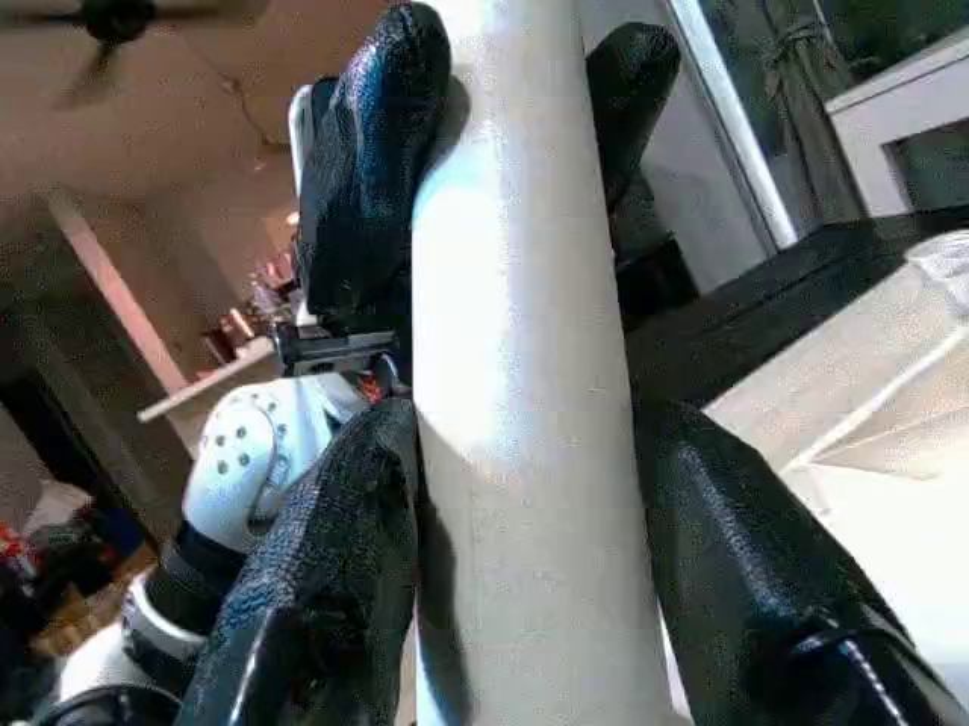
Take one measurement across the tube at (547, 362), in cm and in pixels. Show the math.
True span ≈ 3.8 cm
Edges: (414, 382), (624, 352)
Apparent span = √((624 − 414)² + (382 − 352)²) = 212 px
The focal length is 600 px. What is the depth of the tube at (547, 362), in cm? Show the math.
Depth = focal length × true span ÷ apparent span = 600 × 3.8 ÷ 212 = 10.8 cm
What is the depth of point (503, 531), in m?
0.091
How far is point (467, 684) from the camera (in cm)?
8.7
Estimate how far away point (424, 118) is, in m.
0.113
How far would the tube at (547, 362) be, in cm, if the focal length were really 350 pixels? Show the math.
Depth = focal length × true span ÷ apparent span = 350 × 3.8 ÷ 212 = 6.3 cm
